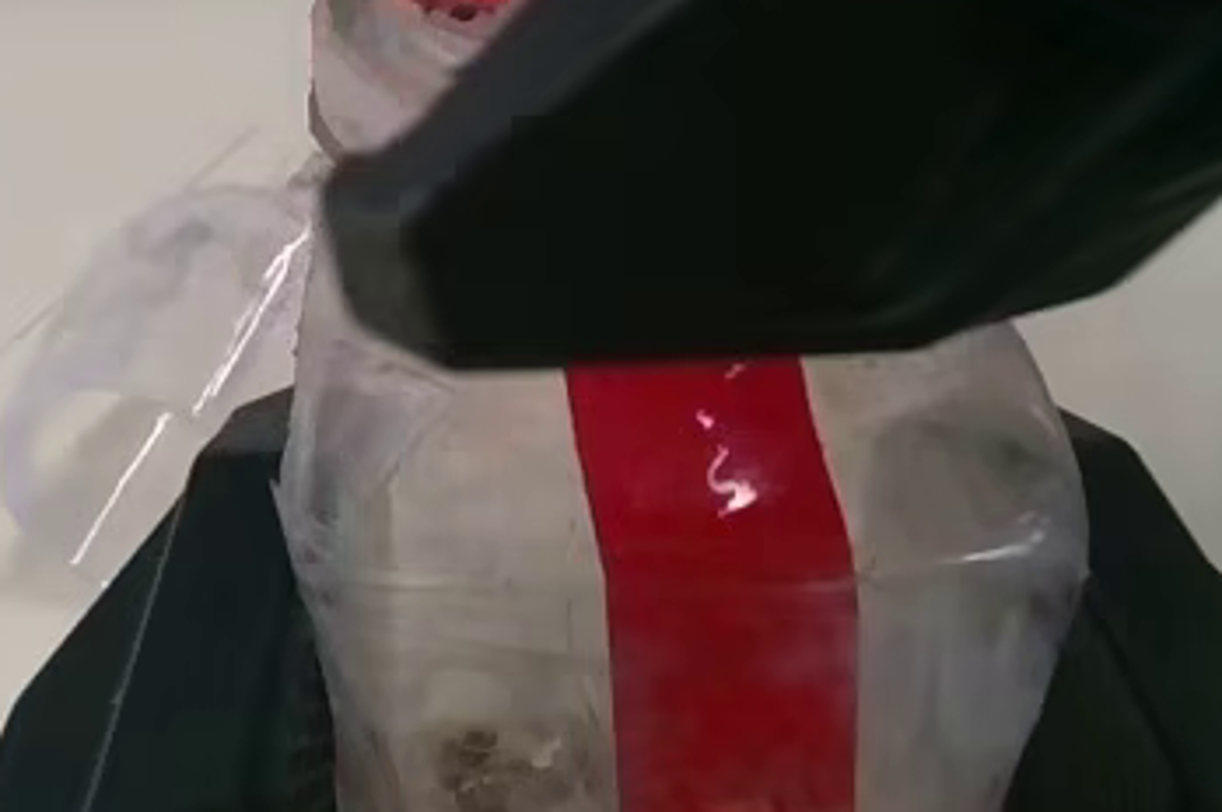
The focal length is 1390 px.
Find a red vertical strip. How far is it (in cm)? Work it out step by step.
Location: (733, 607)
Edge pixels: (617, 753), (855, 732)
Size in pixels = sqrt((855 - 617)**2 + (753 - 732)**2) = 239 px
Real size ~ 1.1 cm
Distance from the camera = focal length * real size / size in pixels = 1390 * 1.1 / 239 = 6.4 cm
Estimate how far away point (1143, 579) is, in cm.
6.5
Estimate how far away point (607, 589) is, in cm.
6.1
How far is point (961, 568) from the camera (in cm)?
6.1
